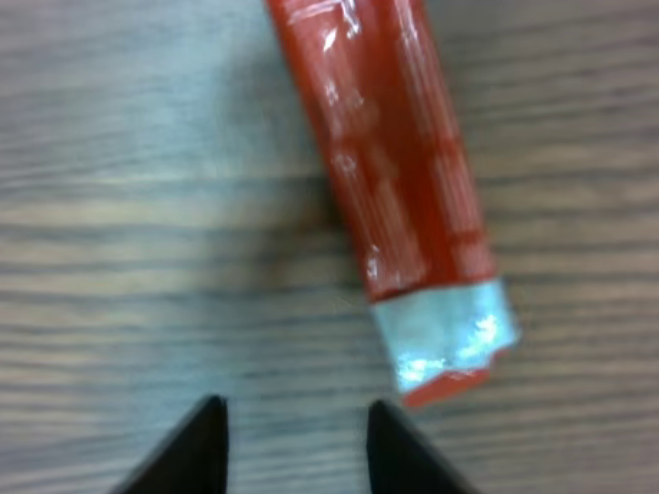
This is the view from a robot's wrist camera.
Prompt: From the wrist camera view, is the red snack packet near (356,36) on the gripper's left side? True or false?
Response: False

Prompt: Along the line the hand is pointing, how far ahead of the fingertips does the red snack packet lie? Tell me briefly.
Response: Close to 0.037 m.

